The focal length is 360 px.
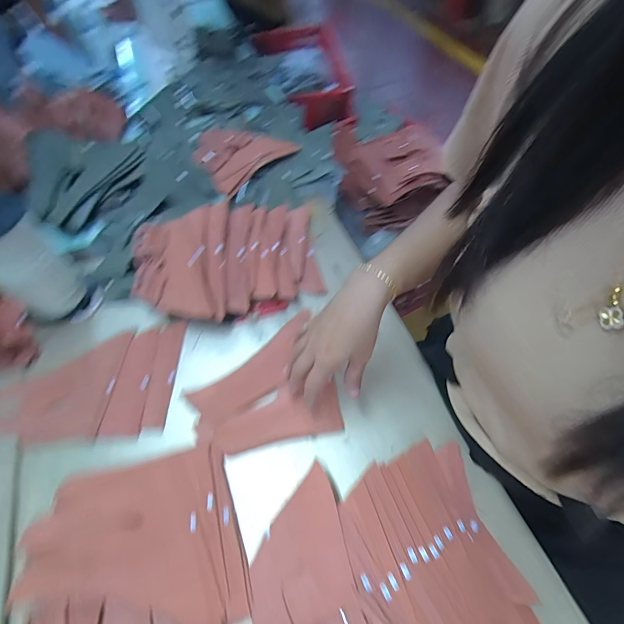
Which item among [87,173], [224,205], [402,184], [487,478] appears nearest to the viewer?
[487,478]

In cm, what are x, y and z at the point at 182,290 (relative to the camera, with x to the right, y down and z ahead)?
(-18.0, -3.0, 50.0)

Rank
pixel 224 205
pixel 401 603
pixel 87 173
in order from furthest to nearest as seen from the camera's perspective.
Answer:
1. pixel 87 173
2. pixel 224 205
3. pixel 401 603

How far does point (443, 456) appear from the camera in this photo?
0.417m

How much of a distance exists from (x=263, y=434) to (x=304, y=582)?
0.158 m

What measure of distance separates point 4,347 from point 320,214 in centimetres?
50.6

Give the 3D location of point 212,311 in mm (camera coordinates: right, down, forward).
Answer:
(-138, -1, 502)

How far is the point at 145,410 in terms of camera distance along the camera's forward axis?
475mm

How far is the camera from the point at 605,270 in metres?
0.195

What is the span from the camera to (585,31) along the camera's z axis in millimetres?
190

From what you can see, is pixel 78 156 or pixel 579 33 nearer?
pixel 579 33

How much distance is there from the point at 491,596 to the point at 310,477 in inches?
7.77

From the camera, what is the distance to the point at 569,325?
21.2 cm

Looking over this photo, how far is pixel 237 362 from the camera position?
0.492 meters

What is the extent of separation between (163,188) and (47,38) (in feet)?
2.172

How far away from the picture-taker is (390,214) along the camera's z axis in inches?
33.02

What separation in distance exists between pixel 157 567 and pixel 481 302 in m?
0.385

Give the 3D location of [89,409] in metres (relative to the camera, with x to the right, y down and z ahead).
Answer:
(-0.292, 0.128, 0.475)

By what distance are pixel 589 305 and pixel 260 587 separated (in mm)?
364

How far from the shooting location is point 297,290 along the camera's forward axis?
21.84 inches

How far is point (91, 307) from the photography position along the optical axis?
0.564 metres

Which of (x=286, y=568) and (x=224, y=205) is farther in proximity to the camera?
(x=224, y=205)
